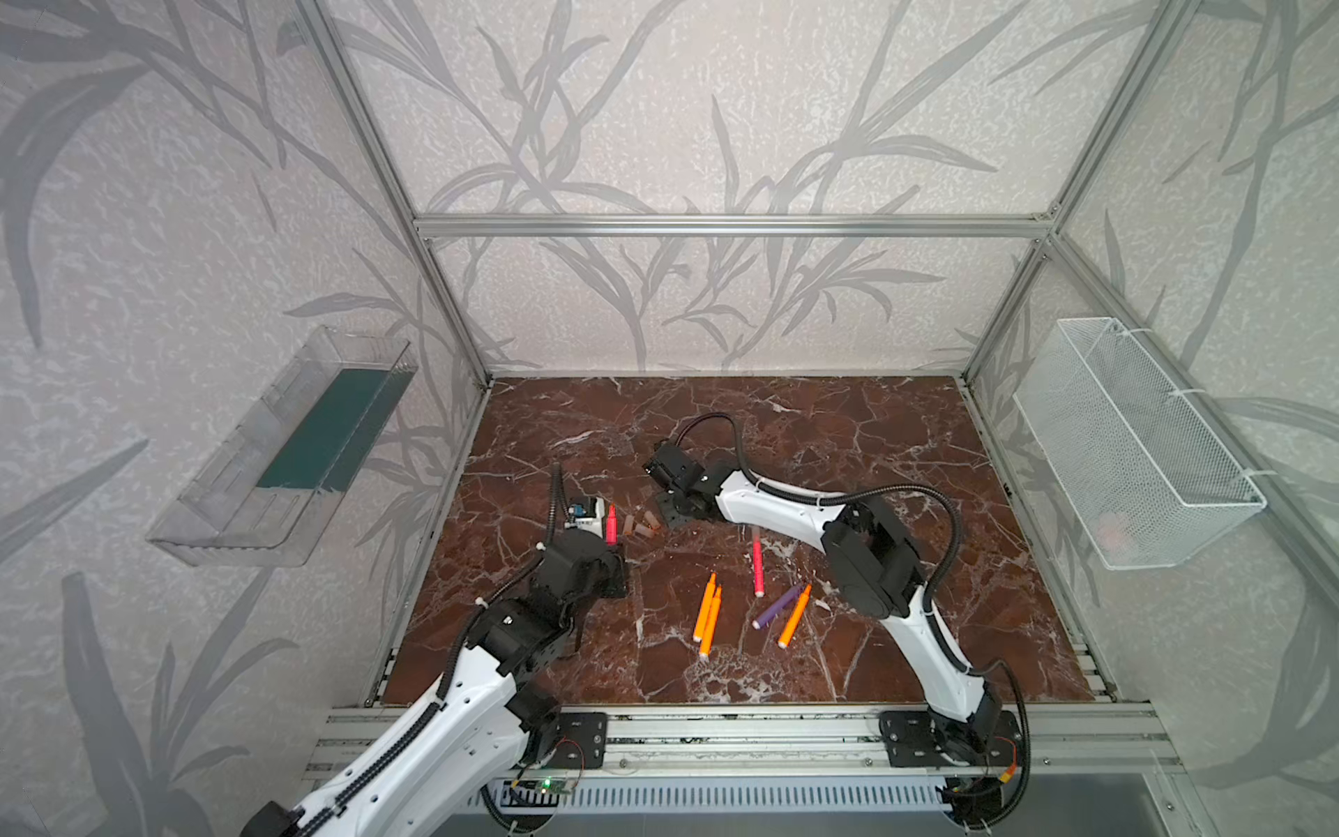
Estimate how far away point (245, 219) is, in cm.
63.6
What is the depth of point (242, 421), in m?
0.636
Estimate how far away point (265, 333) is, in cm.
66.8
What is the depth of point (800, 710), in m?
0.785
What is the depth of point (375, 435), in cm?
70.8
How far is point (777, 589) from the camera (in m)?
0.907
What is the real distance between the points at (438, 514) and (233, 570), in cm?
42.7
